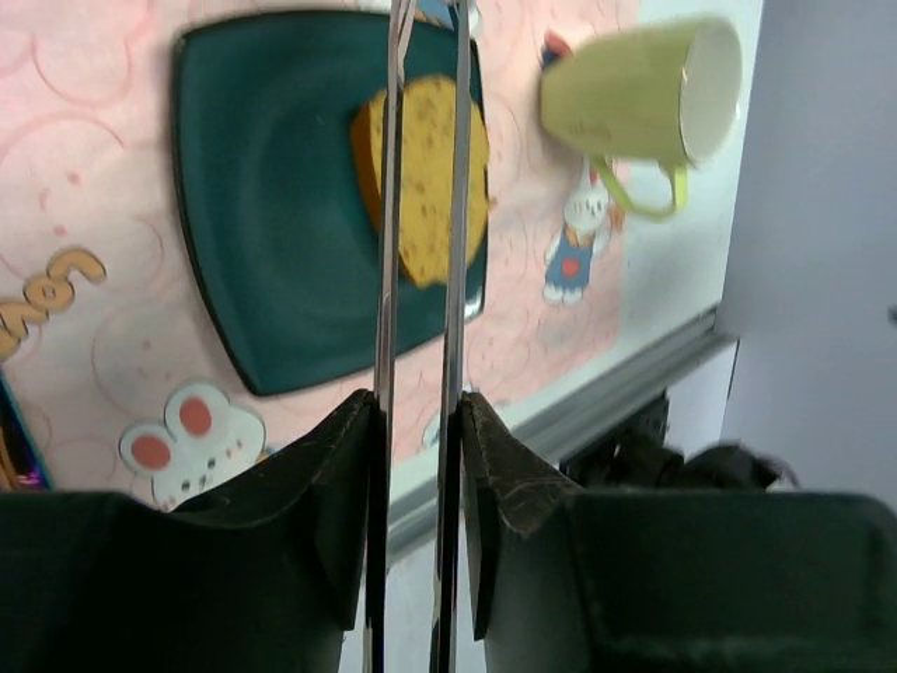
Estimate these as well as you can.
Suppose the plate near 272,87 gets nudged to the left in the picture; would it end up more centred? -> no
To push the plate near 272,87 off the nearer of the photo's left and right edges, which side of it do I poke, right or left? -> right
Which way should the cup near 649,91 slide to reach the farther side edge of the photo, right or left? -> left
